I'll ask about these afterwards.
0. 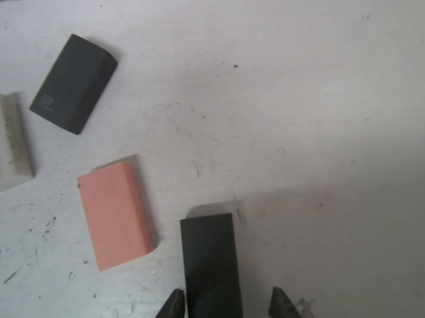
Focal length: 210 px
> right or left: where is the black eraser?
left
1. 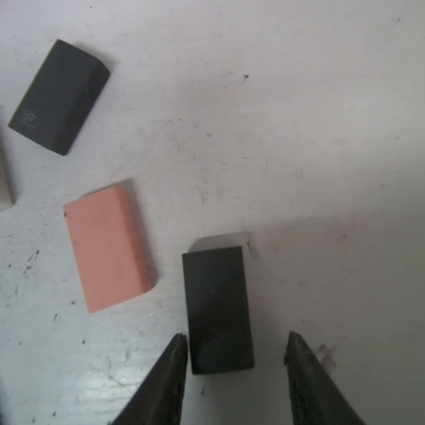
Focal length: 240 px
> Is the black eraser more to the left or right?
left
